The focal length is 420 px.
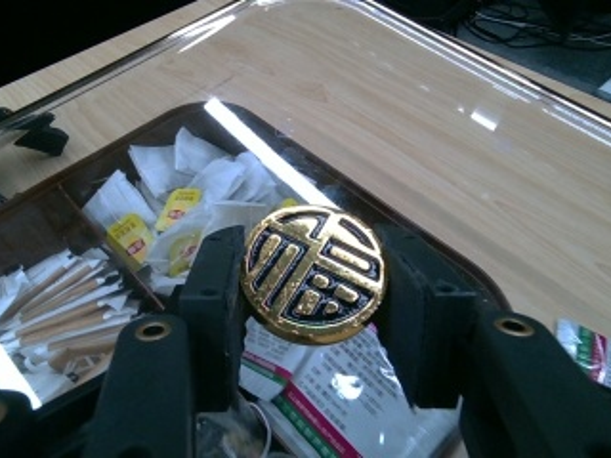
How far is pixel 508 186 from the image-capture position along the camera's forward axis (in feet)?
1.104

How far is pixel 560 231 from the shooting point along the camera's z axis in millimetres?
312

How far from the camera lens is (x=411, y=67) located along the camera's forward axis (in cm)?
42.8

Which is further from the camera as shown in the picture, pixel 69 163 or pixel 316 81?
pixel 316 81

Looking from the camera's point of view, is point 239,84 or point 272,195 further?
point 239,84

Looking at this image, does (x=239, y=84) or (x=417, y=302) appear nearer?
(x=417, y=302)

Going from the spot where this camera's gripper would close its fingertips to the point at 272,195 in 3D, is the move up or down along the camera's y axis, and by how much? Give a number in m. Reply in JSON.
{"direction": "up", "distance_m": 0.028}

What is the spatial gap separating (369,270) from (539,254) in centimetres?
25.7

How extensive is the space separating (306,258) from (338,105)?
324 millimetres

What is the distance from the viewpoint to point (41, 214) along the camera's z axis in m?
0.246

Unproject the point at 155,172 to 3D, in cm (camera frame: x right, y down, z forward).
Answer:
(-9.9, -3.7, 26.8)

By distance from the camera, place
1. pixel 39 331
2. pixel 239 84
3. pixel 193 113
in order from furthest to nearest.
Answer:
pixel 239 84 > pixel 193 113 > pixel 39 331

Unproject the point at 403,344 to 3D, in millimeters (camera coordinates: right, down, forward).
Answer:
(19, 22, 81)

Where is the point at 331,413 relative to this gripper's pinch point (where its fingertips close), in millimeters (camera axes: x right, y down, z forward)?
(11, 76, 73)

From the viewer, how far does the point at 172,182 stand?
0.882 ft

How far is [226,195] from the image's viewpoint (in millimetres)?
255

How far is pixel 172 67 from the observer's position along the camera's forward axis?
1.379 ft

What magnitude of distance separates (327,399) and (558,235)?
22.2cm

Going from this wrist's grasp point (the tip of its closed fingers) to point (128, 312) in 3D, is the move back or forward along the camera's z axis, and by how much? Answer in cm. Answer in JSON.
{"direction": "forward", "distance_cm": 9.9}

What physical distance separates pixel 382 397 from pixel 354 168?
199mm

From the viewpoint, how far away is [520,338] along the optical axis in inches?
2.63

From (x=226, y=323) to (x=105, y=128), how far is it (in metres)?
0.354

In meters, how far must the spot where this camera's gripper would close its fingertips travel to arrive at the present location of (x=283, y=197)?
0.159

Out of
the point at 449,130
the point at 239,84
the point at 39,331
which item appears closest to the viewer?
the point at 39,331

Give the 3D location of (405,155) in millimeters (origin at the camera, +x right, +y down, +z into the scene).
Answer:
(83, -61, 353)

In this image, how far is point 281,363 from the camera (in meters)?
0.196

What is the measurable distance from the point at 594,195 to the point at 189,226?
306 millimetres
